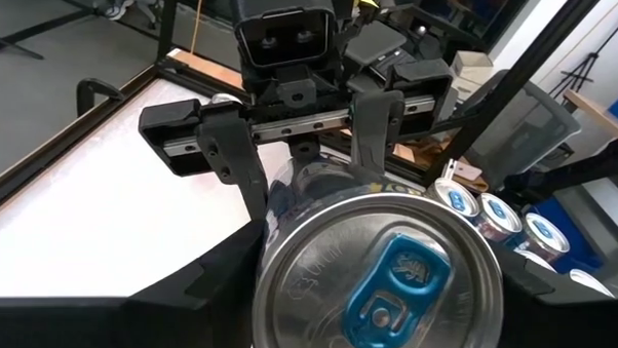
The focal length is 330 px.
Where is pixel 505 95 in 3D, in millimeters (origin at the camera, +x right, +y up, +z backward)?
(413, 164, -685)

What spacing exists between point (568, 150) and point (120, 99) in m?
2.866

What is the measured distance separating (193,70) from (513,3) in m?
3.379

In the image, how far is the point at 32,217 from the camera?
17.15 inches

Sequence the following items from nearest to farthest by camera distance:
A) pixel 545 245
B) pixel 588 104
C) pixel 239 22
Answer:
pixel 239 22 → pixel 545 245 → pixel 588 104

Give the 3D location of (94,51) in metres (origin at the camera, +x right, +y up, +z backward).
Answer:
(-1.470, 0.839, -2.277)

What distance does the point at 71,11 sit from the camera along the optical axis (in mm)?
2524

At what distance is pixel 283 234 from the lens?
2.72 inches

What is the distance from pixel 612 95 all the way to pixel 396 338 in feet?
12.942

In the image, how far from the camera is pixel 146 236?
47.8 centimetres

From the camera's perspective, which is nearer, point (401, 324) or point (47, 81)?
point (401, 324)

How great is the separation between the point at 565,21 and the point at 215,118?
0.706m

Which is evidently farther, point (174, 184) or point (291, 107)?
point (174, 184)

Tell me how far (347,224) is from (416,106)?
15.3cm

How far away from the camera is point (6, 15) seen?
218.4cm

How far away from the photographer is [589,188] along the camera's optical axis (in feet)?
8.090

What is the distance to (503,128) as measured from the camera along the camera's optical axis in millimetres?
1404

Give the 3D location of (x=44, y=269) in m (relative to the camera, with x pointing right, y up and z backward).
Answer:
(-0.317, -0.114, -0.398)

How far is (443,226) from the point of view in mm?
71

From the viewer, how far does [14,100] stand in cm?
171.4

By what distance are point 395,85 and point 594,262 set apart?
2.535 m

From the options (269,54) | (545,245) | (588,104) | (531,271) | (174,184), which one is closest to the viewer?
(531,271)

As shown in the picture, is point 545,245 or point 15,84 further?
point 15,84
